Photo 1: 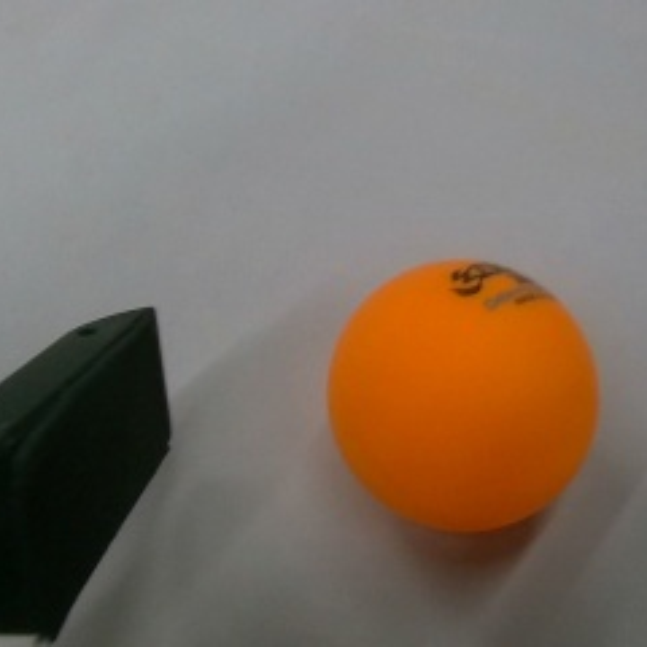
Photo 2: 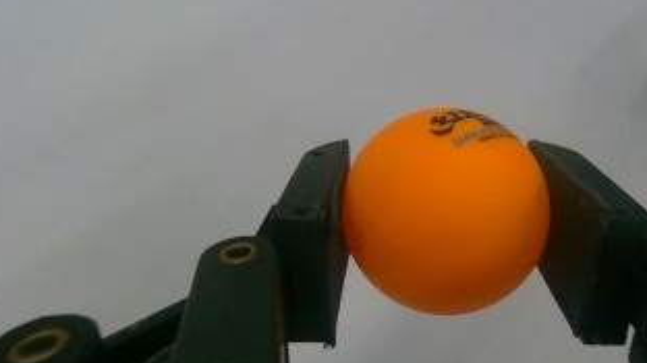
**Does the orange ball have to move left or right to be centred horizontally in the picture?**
Left.

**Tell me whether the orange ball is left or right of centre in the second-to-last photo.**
Right.

